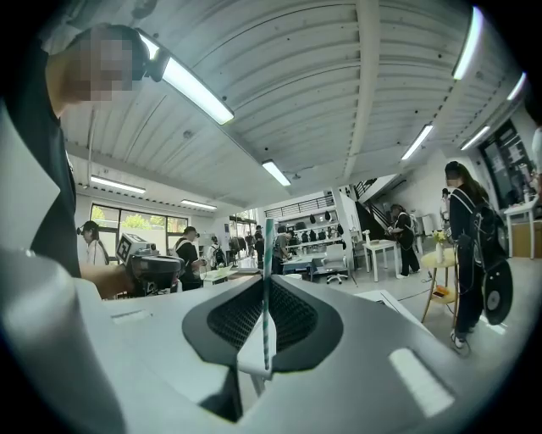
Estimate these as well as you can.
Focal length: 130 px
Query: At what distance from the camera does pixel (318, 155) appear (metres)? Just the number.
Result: 2.57
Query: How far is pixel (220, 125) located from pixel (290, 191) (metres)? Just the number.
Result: 3.37
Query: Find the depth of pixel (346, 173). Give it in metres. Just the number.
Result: 3.33
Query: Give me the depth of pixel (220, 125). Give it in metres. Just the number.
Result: 1.40
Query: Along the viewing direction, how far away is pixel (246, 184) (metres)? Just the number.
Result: 3.56
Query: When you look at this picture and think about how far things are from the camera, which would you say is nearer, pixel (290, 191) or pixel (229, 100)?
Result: pixel (229, 100)
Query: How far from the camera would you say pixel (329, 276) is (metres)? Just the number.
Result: 2.86
